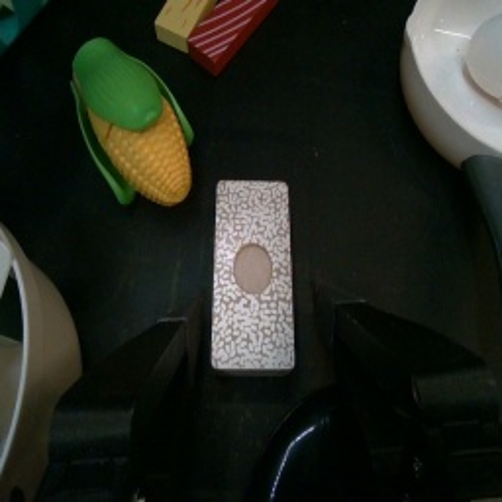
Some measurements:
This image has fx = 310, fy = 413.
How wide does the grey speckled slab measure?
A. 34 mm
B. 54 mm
A. 34 mm
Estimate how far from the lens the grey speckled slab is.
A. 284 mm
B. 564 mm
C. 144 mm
C. 144 mm
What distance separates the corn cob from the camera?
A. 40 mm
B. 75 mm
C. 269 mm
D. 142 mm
D. 142 mm
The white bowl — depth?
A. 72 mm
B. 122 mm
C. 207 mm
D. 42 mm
C. 207 mm
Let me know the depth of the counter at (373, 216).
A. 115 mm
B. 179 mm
B. 179 mm
